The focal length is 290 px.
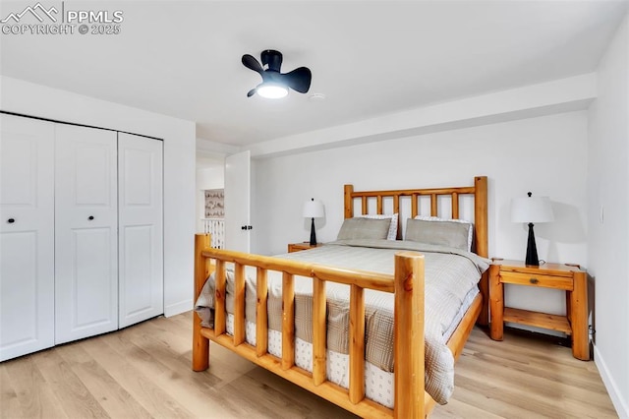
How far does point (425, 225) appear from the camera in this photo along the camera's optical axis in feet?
9.47

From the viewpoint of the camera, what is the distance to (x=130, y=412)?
1597 mm

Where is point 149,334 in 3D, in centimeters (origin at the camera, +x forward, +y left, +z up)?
(260, 147, -112)

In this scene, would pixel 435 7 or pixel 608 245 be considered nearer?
pixel 435 7

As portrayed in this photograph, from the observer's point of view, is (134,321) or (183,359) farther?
(134,321)

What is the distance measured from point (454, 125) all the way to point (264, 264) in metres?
2.35

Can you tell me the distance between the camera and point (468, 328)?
195cm

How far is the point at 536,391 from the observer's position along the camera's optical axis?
1.76 meters

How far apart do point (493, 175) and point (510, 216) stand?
0.47 m

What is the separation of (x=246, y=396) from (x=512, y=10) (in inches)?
101

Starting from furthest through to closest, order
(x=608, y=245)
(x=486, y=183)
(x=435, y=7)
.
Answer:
(x=486, y=183) → (x=608, y=245) → (x=435, y=7)

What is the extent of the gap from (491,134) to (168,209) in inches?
132

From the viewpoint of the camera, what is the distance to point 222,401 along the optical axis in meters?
1.69

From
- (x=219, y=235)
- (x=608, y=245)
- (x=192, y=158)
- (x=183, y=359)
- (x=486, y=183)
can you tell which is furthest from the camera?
(x=219, y=235)

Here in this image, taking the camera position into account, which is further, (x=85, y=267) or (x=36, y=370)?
(x=85, y=267)

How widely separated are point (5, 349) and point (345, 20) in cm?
321

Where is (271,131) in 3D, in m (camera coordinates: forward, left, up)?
(3.70, 0.54, 0.99)

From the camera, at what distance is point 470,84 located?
232 centimetres

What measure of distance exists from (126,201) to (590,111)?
13.4 feet

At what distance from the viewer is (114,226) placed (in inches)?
105

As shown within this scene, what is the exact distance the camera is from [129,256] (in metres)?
2.78

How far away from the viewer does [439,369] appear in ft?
3.61

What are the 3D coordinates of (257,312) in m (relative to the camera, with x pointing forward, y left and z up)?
(1.61, 0.31, -0.57)
